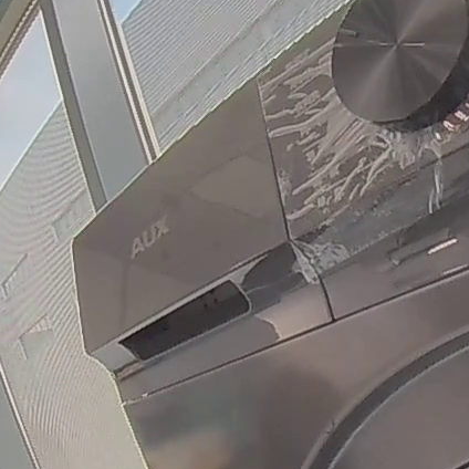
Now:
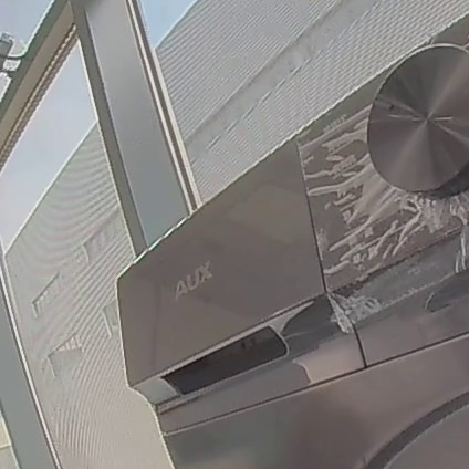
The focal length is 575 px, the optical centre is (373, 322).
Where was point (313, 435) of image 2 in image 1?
[281, 400]
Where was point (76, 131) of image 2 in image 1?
[42, 108]
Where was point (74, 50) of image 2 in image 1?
[36, 21]
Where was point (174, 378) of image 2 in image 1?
[132, 343]
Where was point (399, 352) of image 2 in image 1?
[369, 303]
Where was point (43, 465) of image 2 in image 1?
[14, 447]
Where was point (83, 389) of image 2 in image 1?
[52, 369]
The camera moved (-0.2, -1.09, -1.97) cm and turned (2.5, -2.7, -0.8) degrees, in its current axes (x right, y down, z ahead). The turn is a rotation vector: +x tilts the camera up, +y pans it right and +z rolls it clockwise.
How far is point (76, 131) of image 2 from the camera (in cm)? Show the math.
In image 1: (42, 108)
Lens distortion: too large to triangulate
Depth ≈ 167.1 cm
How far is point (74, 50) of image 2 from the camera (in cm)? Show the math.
In image 1: (36, 21)
Lens distortion: too large to triangulate
Depth ≈ 168.4 cm
